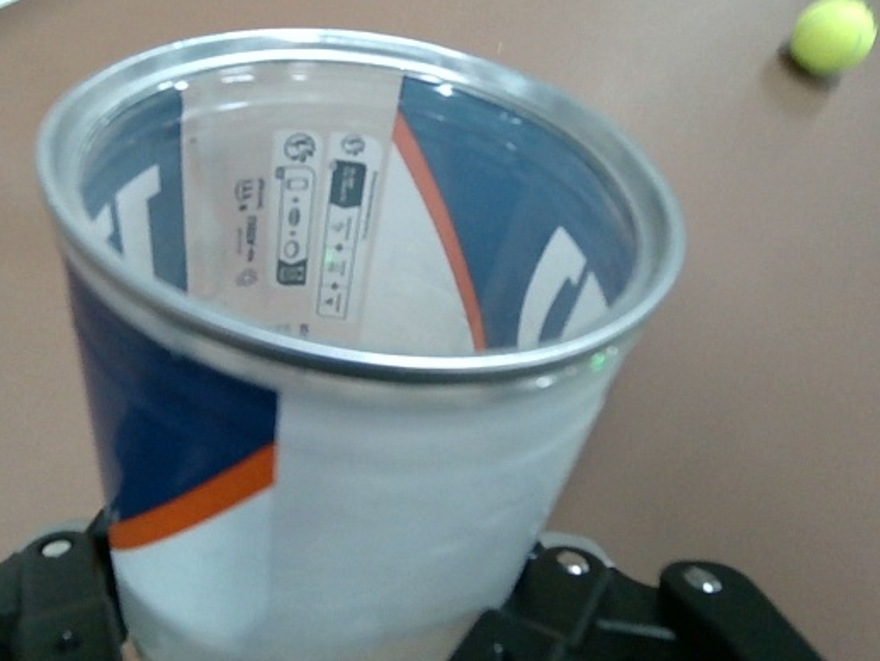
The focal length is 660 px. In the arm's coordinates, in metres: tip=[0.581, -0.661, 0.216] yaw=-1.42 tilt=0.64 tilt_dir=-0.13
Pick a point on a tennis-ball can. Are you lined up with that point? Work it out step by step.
Tennis-ball can: at (354, 357)
Spot straight below the gripper: (317, 509)
Offset right in the image ≈ -0.010 m (measured in the arm's xy plane; from this camera angle, the point appears right of the landing spot)
Offset up in the image ≈ -0.002 m
Image right, in the arm's axes = (cos(yaw), sin(yaw)) = (cos(-1.42), sin(-1.42)) = (0.150, -0.989)
Image up, in the arm's axes = (-sin(yaw), cos(yaw)) = (0.989, 0.150)
Move = offset right × image right + offset up × image up = -0.010 × (0.150, -0.989) + (-0.002) × (0.989, 0.150) = (-0.003, 0.010) m
New position = tip + move = (0.581, -0.661) + (-0.003, 0.010) = (0.578, -0.651) m
Length of the move = √((-0.003)² + 0.010²) = 0.010 m
Lined up (within 0.02 m)? 0.010 < 0.02, so yes
